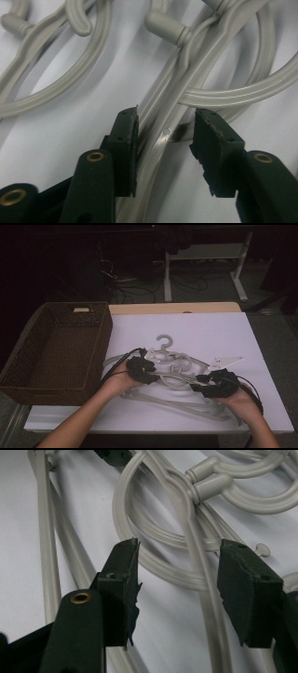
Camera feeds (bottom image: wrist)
For the hook necks located at <208, 479>, the width is 14 millimetres.
The estimate for the length of the hook necks located at <208, 479> is 30 millimetres.
The camera's distance to the hook necks located at <208, 479> comes out to 174 millimetres.
